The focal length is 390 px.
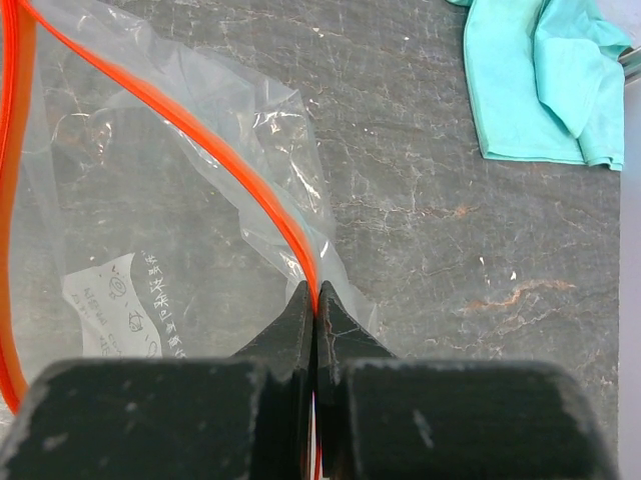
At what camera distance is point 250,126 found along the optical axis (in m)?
0.340

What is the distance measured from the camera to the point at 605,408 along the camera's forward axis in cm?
45.4

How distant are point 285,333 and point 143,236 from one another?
234mm

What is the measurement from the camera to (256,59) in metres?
0.353

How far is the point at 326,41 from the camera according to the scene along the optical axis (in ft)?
1.269

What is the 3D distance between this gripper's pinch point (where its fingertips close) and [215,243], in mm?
182

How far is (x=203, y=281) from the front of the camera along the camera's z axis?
303 mm

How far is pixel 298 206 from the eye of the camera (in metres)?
0.343

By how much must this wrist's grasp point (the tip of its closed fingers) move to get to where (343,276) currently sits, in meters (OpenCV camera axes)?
(0.022, 0.015, 0.199)

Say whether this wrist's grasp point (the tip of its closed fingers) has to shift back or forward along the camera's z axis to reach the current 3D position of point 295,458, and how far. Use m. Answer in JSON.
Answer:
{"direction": "back", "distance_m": 0.083}

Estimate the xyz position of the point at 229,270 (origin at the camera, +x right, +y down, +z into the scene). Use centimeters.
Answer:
(-7.2, 2.3, 31.2)

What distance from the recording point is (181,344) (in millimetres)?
288

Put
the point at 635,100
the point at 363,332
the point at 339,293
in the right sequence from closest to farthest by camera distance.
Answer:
the point at 363,332, the point at 339,293, the point at 635,100

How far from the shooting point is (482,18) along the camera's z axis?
1.498 feet

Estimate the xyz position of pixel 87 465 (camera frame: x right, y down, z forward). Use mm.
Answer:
(-18, 17, 29)

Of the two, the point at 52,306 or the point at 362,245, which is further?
the point at 362,245

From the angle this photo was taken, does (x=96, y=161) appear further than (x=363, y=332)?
Yes

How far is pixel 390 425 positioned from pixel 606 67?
2.385 ft

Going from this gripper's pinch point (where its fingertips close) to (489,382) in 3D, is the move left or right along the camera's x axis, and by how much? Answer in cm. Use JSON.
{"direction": "right", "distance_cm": 1.6}

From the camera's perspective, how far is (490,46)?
46.8cm

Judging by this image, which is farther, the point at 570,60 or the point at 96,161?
the point at 570,60

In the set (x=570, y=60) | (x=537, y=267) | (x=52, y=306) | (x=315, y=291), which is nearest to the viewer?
(x=315, y=291)

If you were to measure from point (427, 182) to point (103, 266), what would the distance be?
0.306m

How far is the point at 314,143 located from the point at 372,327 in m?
0.176

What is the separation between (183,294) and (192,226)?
0.053 metres

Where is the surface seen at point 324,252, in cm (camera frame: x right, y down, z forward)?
(0.3, 1.0, 34.5)
